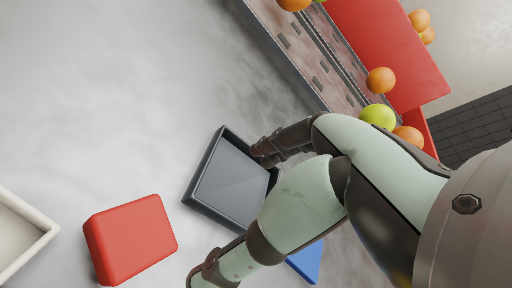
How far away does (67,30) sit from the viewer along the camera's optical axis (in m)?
0.318

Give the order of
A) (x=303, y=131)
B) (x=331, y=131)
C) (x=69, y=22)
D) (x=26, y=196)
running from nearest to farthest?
(x=331, y=131) → (x=303, y=131) → (x=26, y=196) → (x=69, y=22)

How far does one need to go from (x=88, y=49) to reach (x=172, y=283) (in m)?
0.337

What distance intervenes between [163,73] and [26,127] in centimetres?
20.3

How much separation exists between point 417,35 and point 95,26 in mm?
1313

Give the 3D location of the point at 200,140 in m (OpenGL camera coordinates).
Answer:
(-0.095, 0.006, -0.396)

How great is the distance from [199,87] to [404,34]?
45.34 inches

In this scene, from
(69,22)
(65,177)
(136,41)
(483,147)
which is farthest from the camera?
(483,147)

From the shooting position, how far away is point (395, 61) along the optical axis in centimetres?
120.2

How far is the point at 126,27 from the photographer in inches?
15.18

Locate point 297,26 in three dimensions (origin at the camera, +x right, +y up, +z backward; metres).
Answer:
(0.154, 0.435, -0.854)

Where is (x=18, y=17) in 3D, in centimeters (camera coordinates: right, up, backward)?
(-29.3, 15.6, -28.4)

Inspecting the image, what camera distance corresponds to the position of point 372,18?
44.36 inches

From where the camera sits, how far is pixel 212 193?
1.195ft

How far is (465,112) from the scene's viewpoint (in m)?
2.659

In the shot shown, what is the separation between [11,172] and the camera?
8.93 inches

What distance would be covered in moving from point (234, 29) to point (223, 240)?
1.718 feet

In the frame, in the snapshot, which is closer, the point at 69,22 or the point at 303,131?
the point at 303,131

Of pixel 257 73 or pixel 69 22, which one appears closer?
pixel 69 22

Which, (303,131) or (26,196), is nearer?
(303,131)

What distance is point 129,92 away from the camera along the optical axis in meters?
0.343

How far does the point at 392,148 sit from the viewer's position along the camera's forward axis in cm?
6.9

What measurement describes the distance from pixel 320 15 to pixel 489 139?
2985 millimetres
